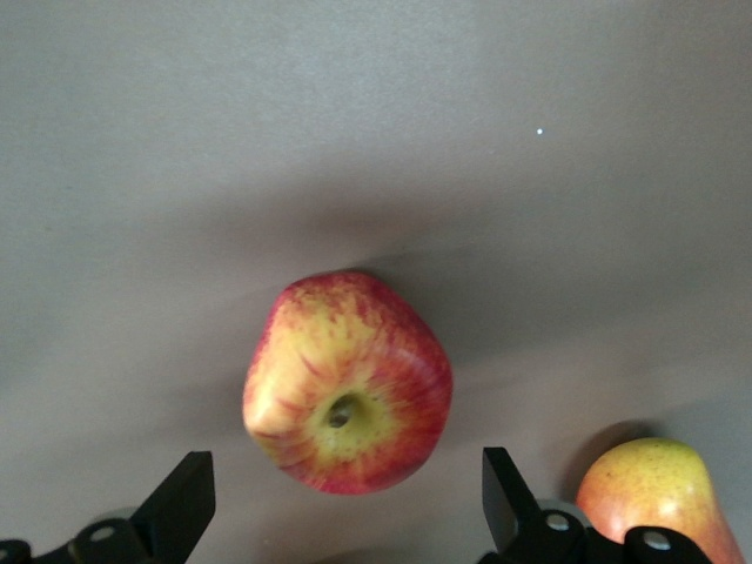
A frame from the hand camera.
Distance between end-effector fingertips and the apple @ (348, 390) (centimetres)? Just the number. 4.1
